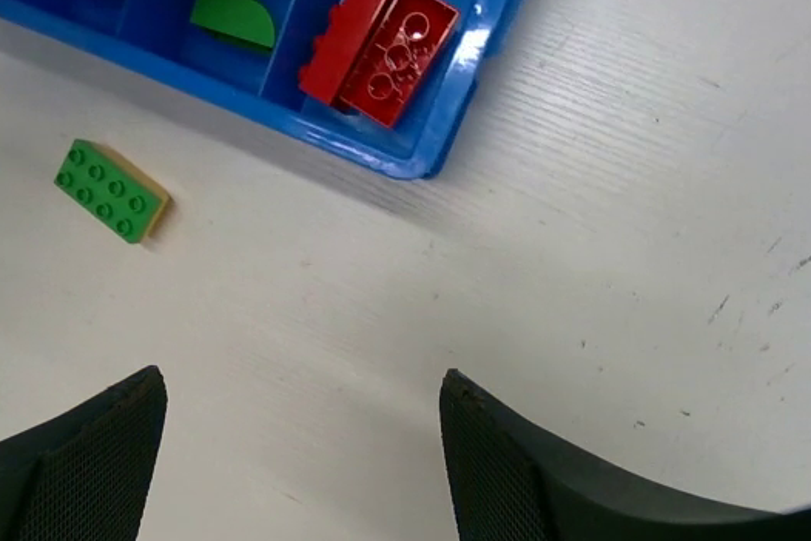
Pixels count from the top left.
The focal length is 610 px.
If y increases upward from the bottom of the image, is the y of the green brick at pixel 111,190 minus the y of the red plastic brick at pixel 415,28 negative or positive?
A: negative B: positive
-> A: negative
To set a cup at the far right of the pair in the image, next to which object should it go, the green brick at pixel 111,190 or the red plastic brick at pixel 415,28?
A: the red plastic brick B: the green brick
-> A: the red plastic brick
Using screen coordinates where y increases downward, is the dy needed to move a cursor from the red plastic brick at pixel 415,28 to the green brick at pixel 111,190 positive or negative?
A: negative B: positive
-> B: positive
